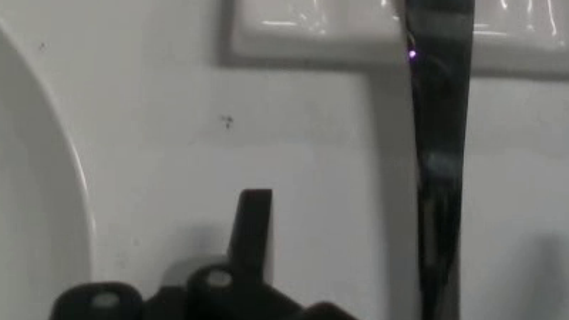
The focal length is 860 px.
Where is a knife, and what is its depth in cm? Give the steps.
Position in the image: (443, 33)
Endpoints: (411, 76), (470, 78)
Span in pixels = √((470 - 411)² + (78 - 76)²) = 59 px
Physical span ≈ 1.5 cm
Depth = focal length · physical span / span in pixels = 860 · 1.5 / 59 = 21.9 cm
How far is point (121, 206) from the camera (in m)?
0.222
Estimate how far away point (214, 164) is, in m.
0.227
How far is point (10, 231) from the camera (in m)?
0.209
